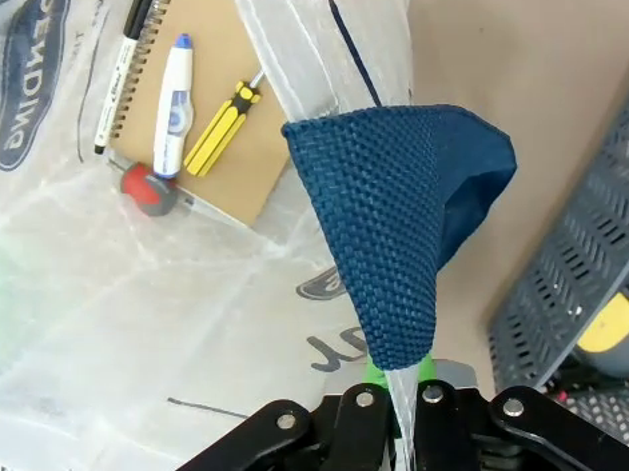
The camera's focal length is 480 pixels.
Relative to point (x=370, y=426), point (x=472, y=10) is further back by 212 millimetres.
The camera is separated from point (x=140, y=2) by 332 millimetres.
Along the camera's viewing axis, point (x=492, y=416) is 93 millimetres out.
